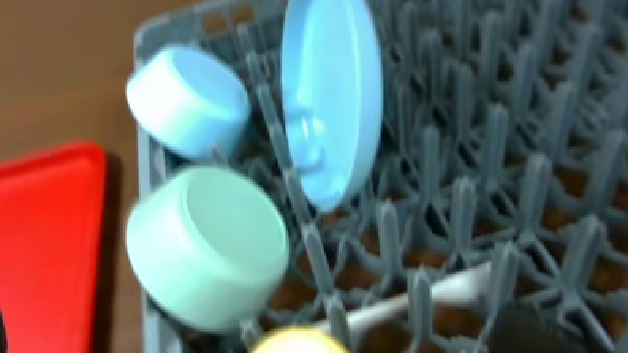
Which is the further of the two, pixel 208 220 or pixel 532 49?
pixel 532 49

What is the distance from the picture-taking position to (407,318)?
1.252 ft

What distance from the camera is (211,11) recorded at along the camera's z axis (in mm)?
546

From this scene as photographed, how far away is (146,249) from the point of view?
1.057 ft

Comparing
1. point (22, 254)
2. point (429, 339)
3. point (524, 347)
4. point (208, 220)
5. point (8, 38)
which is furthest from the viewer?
point (8, 38)

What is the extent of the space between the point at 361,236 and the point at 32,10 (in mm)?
465

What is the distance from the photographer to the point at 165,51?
43.9cm

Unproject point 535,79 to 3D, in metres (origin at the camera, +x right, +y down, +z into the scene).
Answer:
(0.200, -0.089, 0.491)

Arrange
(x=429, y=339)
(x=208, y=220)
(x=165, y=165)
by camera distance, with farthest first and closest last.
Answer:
(x=165, y=165) > (x=429, y=339) > (x=208, y=220)

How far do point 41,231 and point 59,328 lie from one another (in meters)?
0.120

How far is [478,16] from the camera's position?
563 mm

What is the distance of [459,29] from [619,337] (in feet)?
1.036

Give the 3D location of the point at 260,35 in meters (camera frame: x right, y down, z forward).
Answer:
(-0.061, -0.159, 0.569)

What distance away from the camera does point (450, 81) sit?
0.514 metres

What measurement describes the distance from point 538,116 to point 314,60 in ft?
0.685

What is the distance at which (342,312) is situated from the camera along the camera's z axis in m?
0.315

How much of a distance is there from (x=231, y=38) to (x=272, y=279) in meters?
0.318

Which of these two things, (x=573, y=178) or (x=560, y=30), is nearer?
(x=573, y=178)

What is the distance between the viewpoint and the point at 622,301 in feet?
1.177

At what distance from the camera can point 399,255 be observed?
1.274ft

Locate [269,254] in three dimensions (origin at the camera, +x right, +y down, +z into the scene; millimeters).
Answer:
(-31, 52, 352)

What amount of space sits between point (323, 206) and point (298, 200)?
20mm
